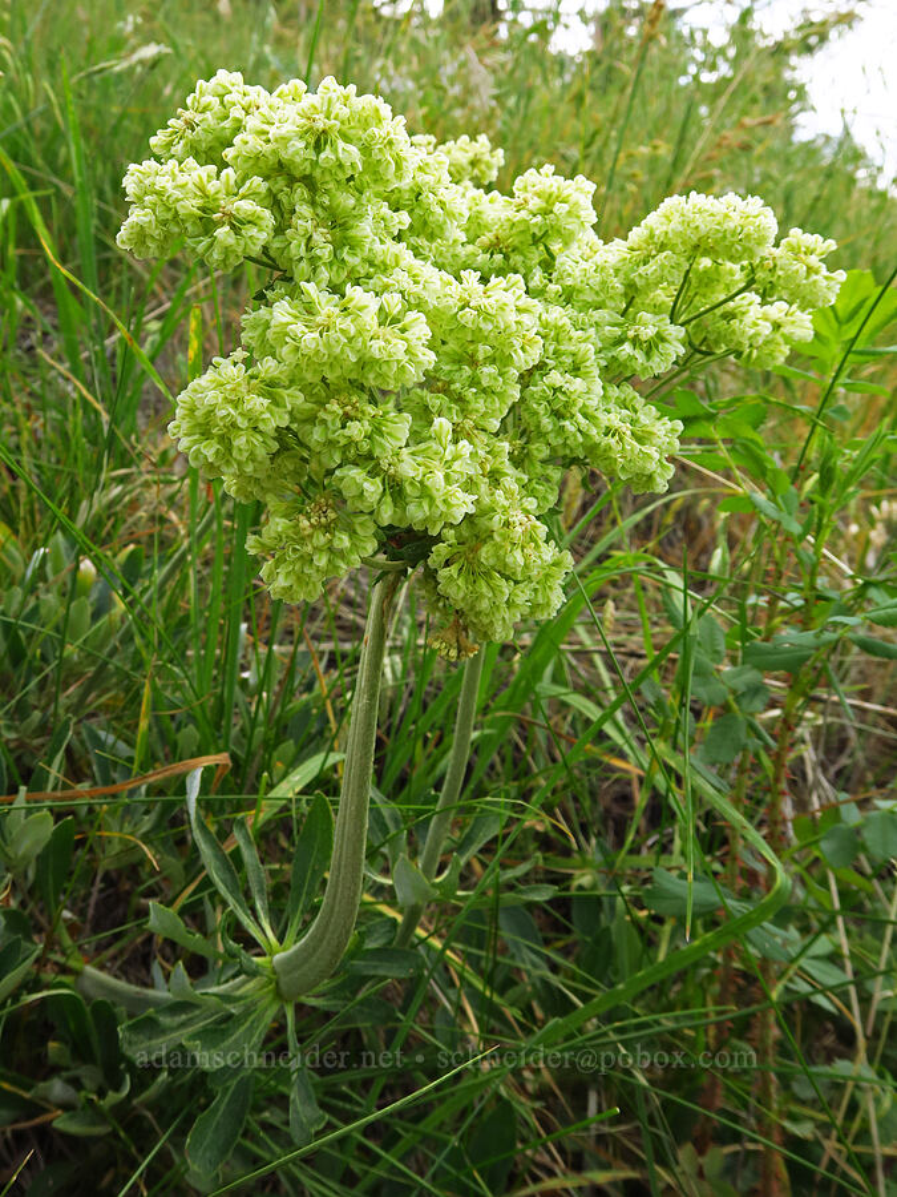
Input: What is the depth value of the hairy stem @ (348, 821) in cm?
Output: 18.8 cm
Input: Tell me if the broad green leaf @ (219, 863) is farther away than the point at (302, 188). Return a boolean.
Output: true
Input: camera to the point at (106, 760) distance pls
Answer in cm.
Output: 24.4 cm
Input: Give the depth of the point at (338, 196) relative to the camera. Answer in cm.
Output: 16.7 cm
Input: I want to know how far the point at (338, 196) is from the broad green leaf @ (219, 863). Answer in cm.
Output: 10.7 cm
